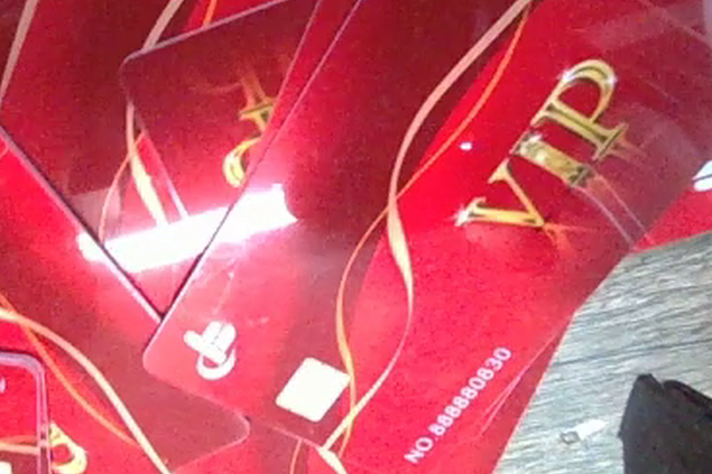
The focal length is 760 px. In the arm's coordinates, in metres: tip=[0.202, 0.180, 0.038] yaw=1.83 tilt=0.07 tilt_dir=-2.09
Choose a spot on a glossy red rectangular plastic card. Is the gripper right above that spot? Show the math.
Glossy red rectangular plastic card: pixel (486, 142)
Going straight down, the gripper lands at: (281, 315)
Offset right in the image: about 0.029 m
Offset up in the image: about 0.031 m
Image right, in the arm's axes = (cos(yaw), sin(yaw)) = (cos(1.83), sin(1.83)) = (-0.256, 0.967)
Image up, in the arm's axes = (-sin(yaw), cos(yaw)) = (-0.967, -0.256)
Move = offset right * image right + offset up * image up = 0.029 * (-0.256, 0.967) + 0.031 * (-0.967, -0.256) = (-0.037, 0.020) m
New position = tip + move = (0.202, 0.180) + (-0.037, 0.020) = (0.165, 0.200) m
Distance to move = sqrt((-0.037)^2 + 0.020^2) = 0.042 m
Lined up (within 0.02 m)? 0.042 >= 0.02, so no
